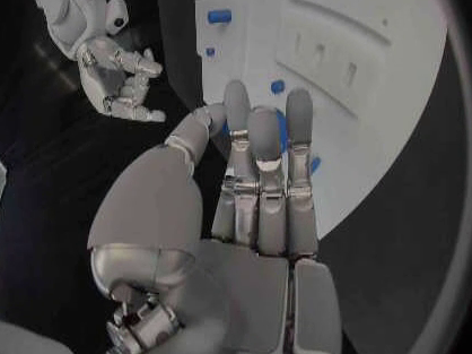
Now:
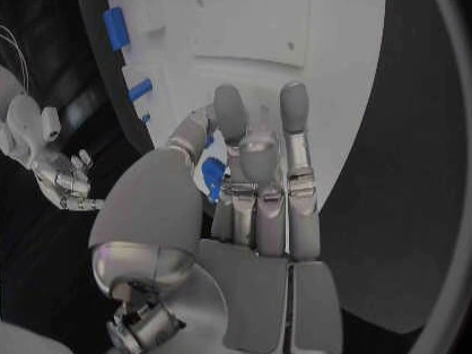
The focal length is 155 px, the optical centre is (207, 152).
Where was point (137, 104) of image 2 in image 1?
[202, 34]
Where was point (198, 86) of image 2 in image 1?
[286, 29]
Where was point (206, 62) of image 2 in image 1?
[302, 9]
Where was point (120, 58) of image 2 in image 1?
out of view
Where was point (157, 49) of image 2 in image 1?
out of view
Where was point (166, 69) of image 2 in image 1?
[252, 6]
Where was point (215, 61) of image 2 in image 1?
[312, 11]
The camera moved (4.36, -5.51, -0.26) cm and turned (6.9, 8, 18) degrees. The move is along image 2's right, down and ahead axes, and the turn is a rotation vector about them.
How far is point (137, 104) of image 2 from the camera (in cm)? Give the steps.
Same point in image 1: (202, 34)
Lens distortion: too large to triangulate
Estimated depth ≈ 30.9 cm
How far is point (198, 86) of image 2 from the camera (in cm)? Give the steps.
Same point in image 1: (286, 29)
Lens distortion: too large to triangulate
Estimated depth ≈ 17.0 cm
